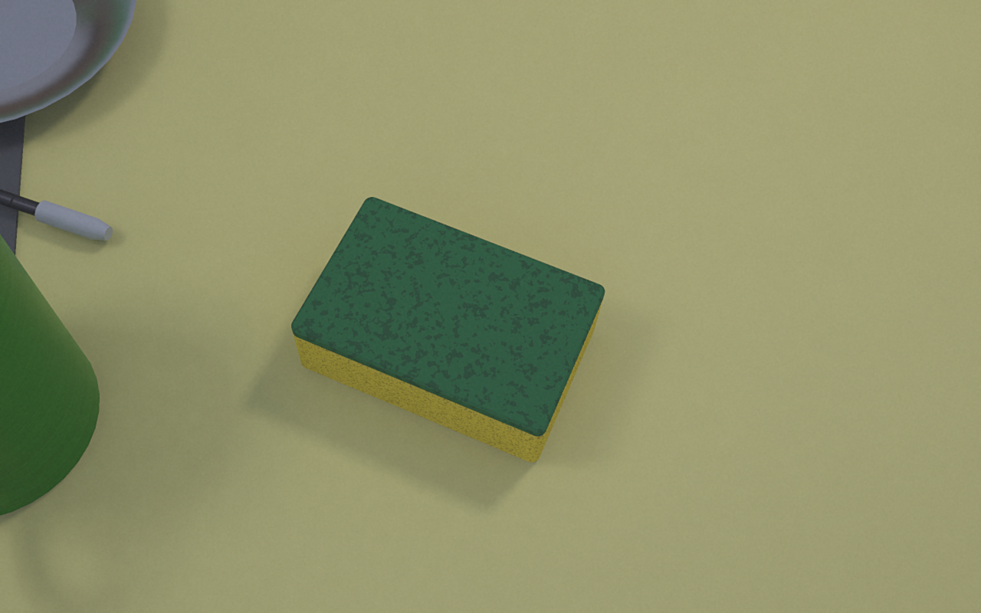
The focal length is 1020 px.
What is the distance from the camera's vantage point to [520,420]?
380 millimetres

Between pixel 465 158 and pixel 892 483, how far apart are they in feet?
0.76

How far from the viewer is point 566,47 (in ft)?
1.69

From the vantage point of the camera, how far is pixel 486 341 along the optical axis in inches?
15.53

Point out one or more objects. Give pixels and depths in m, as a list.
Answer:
- sponge (448,327): 0.397 m

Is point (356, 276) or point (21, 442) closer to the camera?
point (21, 442)

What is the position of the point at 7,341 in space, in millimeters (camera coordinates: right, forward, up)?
(-154, 326, -11)

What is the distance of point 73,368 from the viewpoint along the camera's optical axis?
382mm

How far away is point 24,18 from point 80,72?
0.06 metres

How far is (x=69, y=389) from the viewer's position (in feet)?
1.24

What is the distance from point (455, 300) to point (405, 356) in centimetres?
3.1

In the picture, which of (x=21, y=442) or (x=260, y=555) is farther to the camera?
(x=260, y=555)

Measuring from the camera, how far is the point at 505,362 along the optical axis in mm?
391

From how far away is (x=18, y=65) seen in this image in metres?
0.49

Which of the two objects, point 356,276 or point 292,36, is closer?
point 356,276

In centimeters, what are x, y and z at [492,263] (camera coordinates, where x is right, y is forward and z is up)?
(0.1, 41.1, 1.7)

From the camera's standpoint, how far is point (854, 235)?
1.534 ft

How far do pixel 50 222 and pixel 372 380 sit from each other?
0.16 metres
